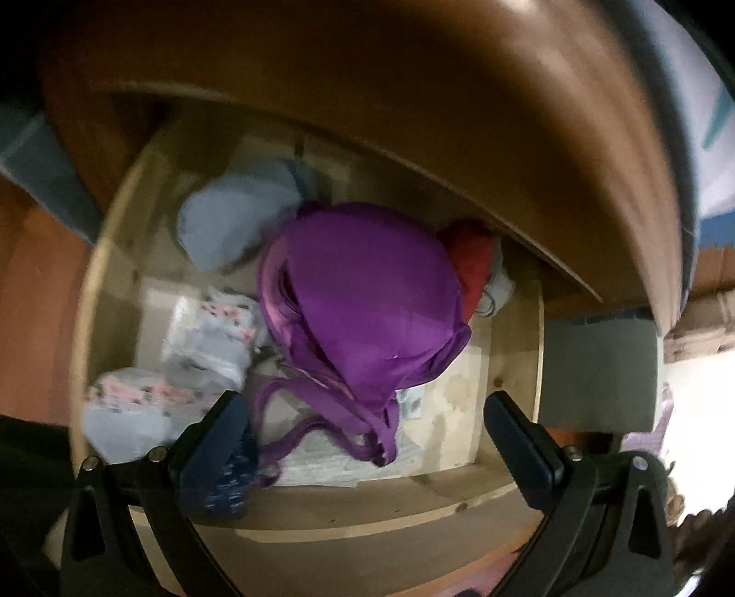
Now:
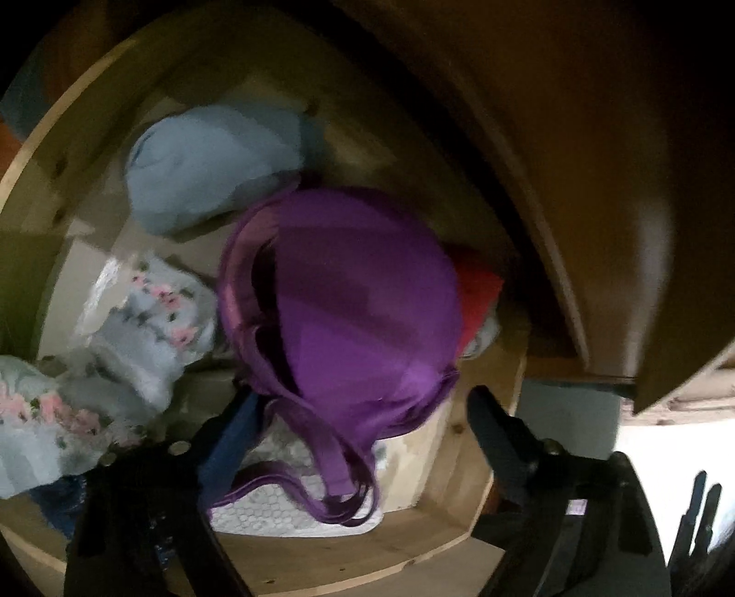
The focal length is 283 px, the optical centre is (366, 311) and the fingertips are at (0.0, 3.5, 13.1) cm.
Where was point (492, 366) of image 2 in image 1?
[515, 316]
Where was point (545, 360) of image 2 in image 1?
[565, 299]
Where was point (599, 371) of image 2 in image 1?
[614, 300]
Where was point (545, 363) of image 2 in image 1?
[566, 301]
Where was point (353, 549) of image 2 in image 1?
[408, 494]
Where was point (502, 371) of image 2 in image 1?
[525, 319]
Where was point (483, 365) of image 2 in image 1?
[508, 317]
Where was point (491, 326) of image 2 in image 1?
[503, 282]
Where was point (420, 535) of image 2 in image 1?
[475, 482]
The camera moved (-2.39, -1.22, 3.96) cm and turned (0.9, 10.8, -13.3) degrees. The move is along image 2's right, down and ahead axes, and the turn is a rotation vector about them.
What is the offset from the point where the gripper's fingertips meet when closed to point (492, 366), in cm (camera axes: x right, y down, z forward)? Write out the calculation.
Same point in image 1: (515, 316)
Lens distortion: too large to triangulate
Estimated depth ≈ 26.0 cm
Right of the camera ≈ 12.7 cm
Down from the camera ≈ 5.5 cm
From the fingertips = (right, down, depth) - fingertips = (12.7, 5.5, 26.0) - (0.0, 3.5, 13.1) = (12.7, 2.0, 12.9) cm
Would the fingertips close on that exact spot? no
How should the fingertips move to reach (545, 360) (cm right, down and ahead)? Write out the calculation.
Same point in image 1: (565, 299)
Lens distortion: too large to triangulate
Estimated depth ≈ 23.7 cm
Right of the camera ≈ 17.8 cm
Down from the camera ≈ 4.9 cm
From the fingertips = (right, down, depth) - fingertips = (17.8, 4.9, 23.7) - (0.0, 3.5, 13.1) = (17.8, 1.4, 10.6) cm
Would the fingertips close on that exact spot? no
